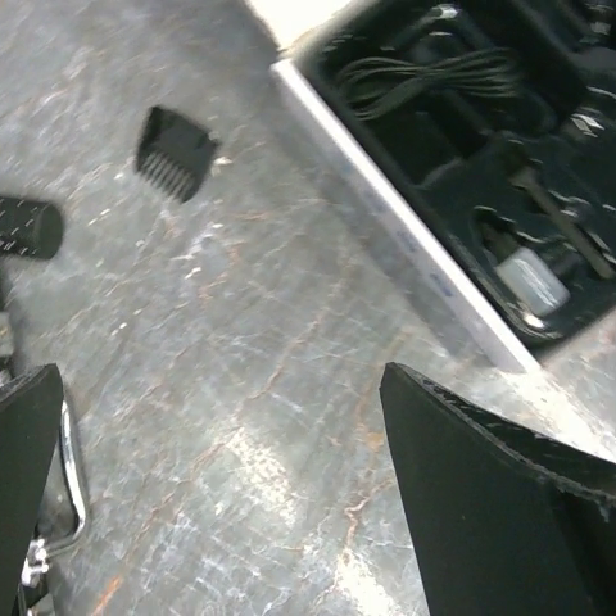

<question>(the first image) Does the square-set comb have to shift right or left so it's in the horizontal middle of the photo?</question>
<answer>Right.</answer>
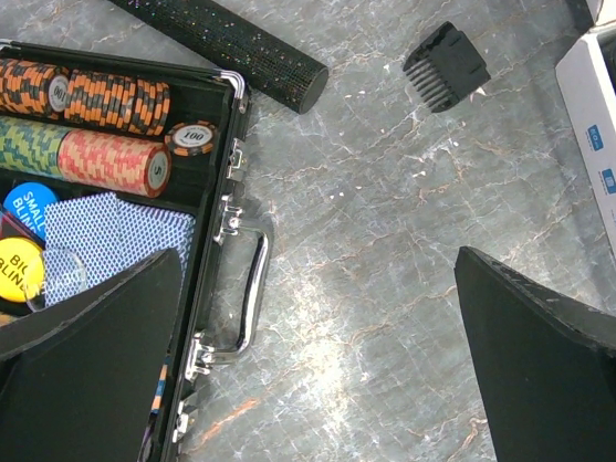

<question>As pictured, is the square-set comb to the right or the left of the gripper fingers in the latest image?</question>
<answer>Right.</answer>
